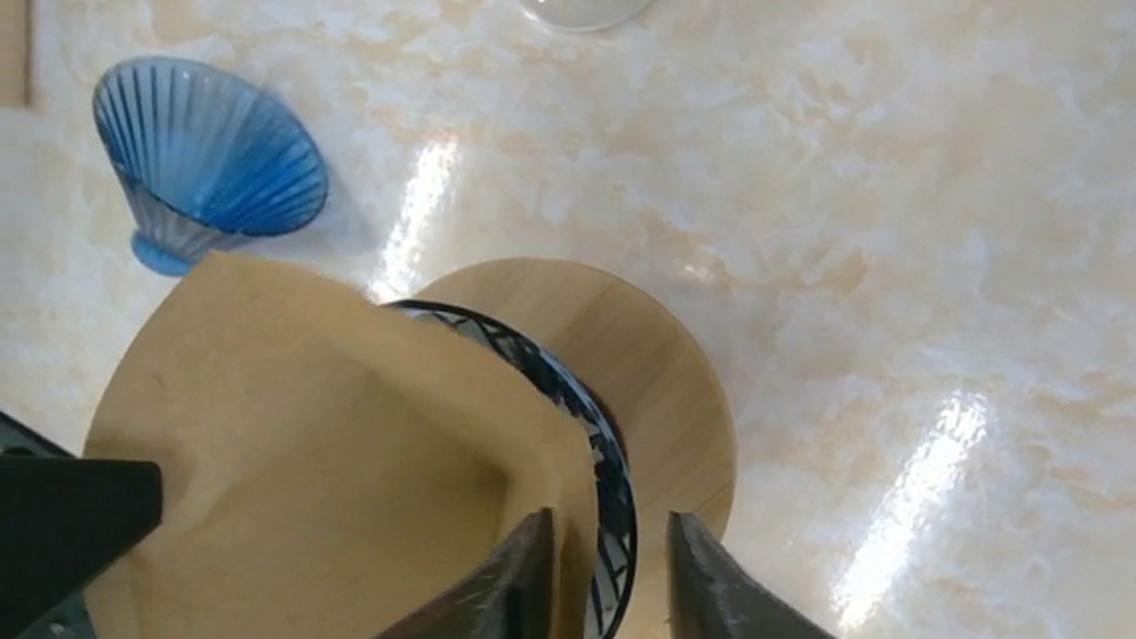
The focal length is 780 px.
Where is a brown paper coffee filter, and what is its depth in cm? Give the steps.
Pixel: (348, 452)
Opposite edges: (88, 442), (593, 550)
Size in pixels = √((593 - 88)² + (550 - 442)²) = 516 px
Real size ≈ 10.4 cm
Depth = focal length × real size / size in pixels = 780 × 10.4 / 516 = 15.7 cm
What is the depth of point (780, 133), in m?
0.331
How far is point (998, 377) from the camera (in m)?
0.329
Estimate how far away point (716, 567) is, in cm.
11.2
